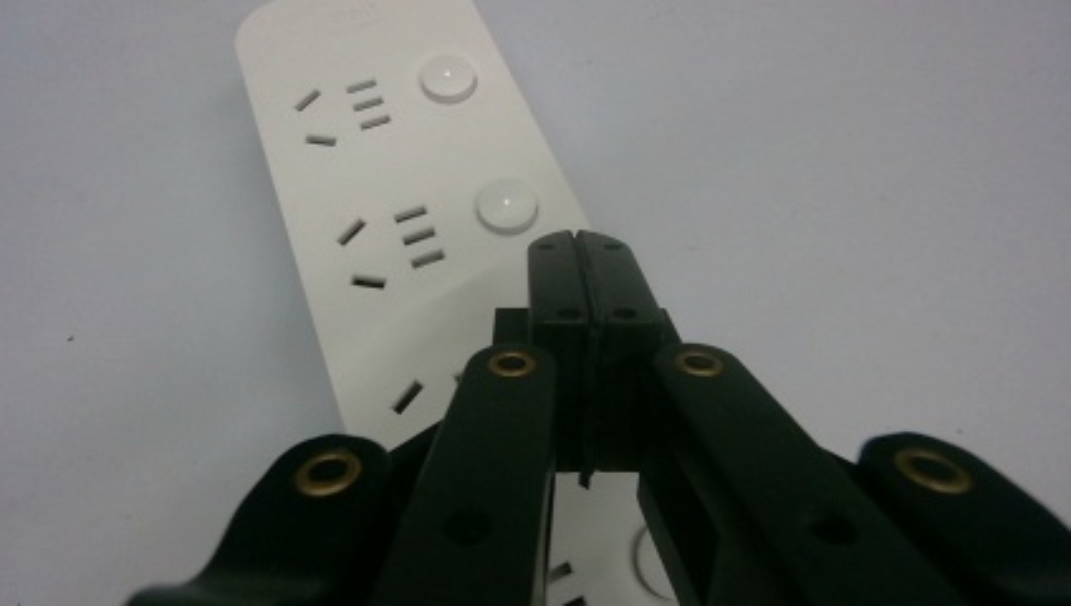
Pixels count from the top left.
Q: I'd like the distance from the camera to the round button. (Unit: cm) Roughly is fine.
A: roughly 13 centimeters
